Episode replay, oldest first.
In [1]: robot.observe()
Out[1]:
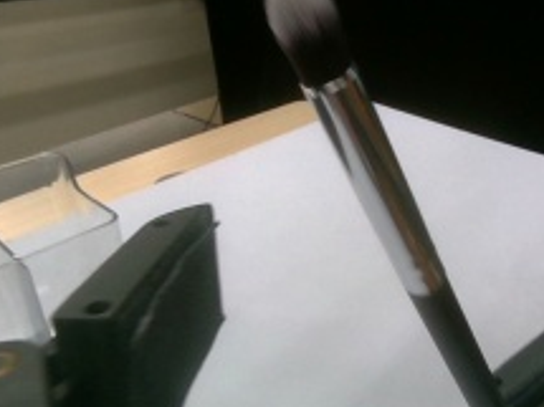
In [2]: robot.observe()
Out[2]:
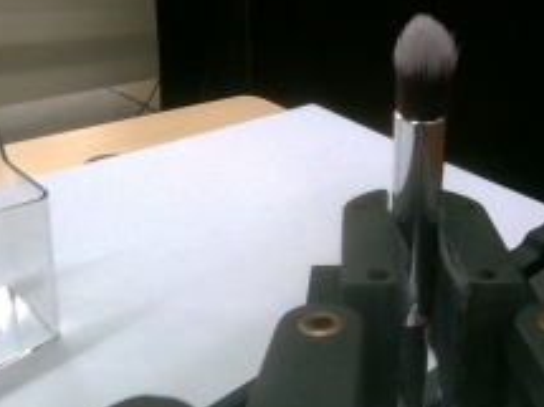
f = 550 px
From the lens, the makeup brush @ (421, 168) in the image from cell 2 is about 9 centimeters away.
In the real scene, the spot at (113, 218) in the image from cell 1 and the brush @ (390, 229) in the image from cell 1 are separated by 21 centimeters, point to point.
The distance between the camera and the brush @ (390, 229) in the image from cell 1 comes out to 8 centimeters.
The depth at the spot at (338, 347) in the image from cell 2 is 7 centimeters.
